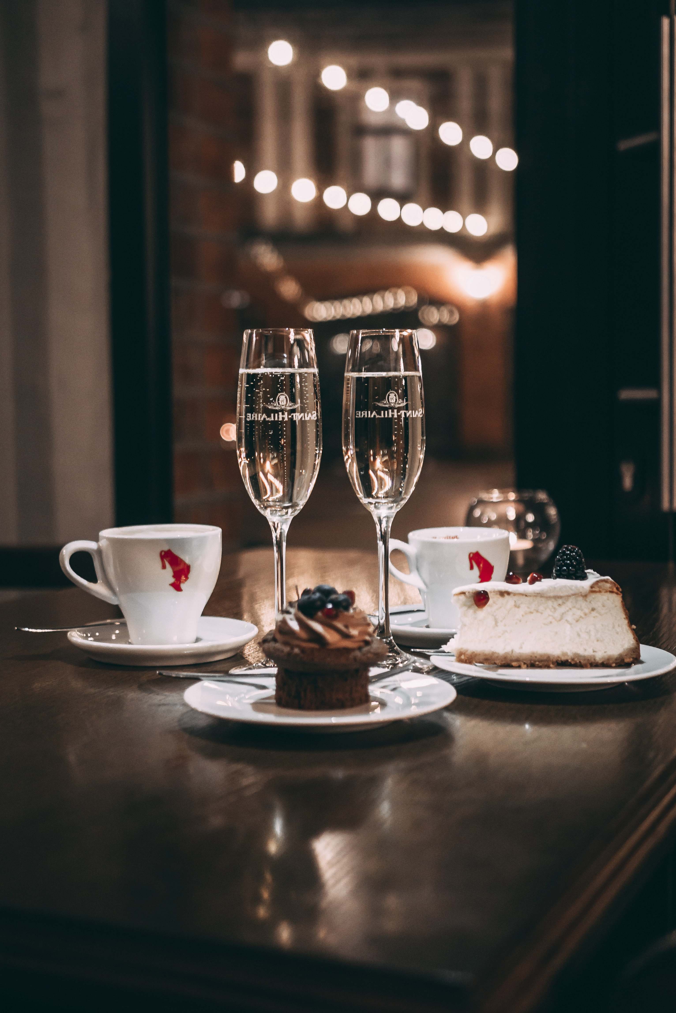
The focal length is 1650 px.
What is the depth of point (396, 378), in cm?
112.3
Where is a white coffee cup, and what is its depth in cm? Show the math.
Location: (152, 576)
Edge pixels: (59, 558), (213, 589)
Apparent size = √((213 − 59)² + (589 − 558)²) = 157 px
Physical size ≈ 10.7 cm
Distance = focal length × physical size ÷ apparent size = 1650 × 10.7 ÷ 157 = 112.5 cm
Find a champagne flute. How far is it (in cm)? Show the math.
Location: (278, 434)
Edge pixels: (272, 668), (281, 327)
Apparent size = √((281 − 272)² + (668 − 327)²) = 341 px
Physical size ≈ 23.1 cm
Distance = focal length × physical size ÷ apparent size = 1650 × 23.1 ÷ 341 = 111.8 cm
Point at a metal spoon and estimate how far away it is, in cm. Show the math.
Location: (209, 678)
Edge pixels: (157, 671), (269, 686)
Apparent size = √((269 − 157)² + (686 − 671)²) = 113 px
Physical size ≈ 7.0 cm
Distance = focal length × physical size ÷ apparent size = 1650 × 7.0 ÷ 113 = 102.2 cm
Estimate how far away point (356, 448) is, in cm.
111.7
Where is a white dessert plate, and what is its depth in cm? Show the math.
Location: (352, 718)
Edge pixels: (185, 702), (453, 700)
Apparent size = √((453 − 185)² + (702 − 700)²) = 268 px
Physical size ≈ 15.8 cm
Distance = focal length × physical size ÷ apparent size = 1650 × 15.8 ÷ 268 = 97.3 cm
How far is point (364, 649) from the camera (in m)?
0.965
